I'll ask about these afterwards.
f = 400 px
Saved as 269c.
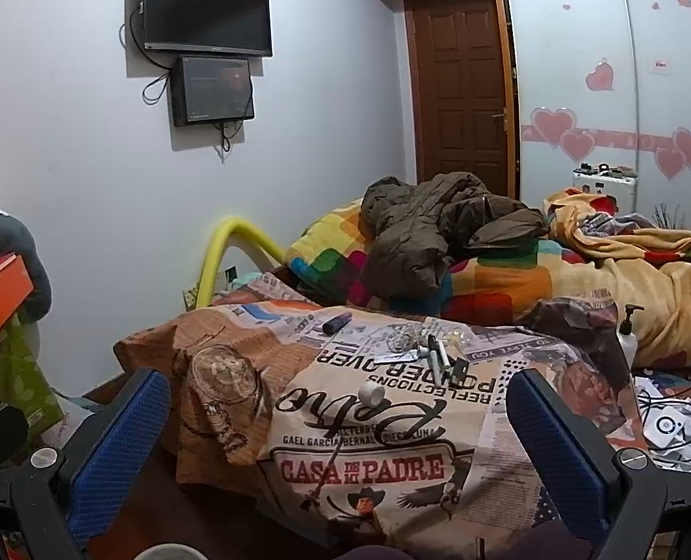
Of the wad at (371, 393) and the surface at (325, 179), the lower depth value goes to the wad at (371, 393).
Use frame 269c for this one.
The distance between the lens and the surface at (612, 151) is 6 feet.
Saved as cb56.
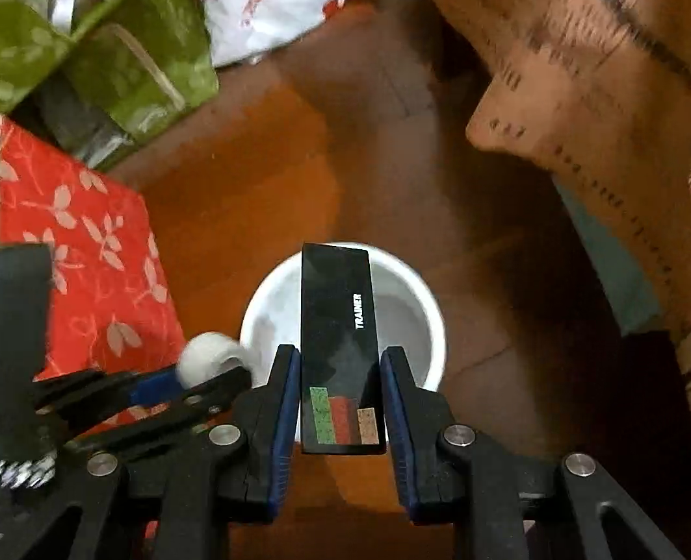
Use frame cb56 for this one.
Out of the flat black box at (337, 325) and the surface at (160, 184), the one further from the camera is the surface at (160, 184).
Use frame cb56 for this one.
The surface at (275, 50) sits 2 feet from the camera.
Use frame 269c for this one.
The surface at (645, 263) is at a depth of 3 feet.
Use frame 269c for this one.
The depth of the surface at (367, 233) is 4 feet.
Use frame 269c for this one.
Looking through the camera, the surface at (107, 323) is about 4 feet away.
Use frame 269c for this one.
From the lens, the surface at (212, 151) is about 5 feet away.
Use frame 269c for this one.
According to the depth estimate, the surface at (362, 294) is 4 feet from the camera.
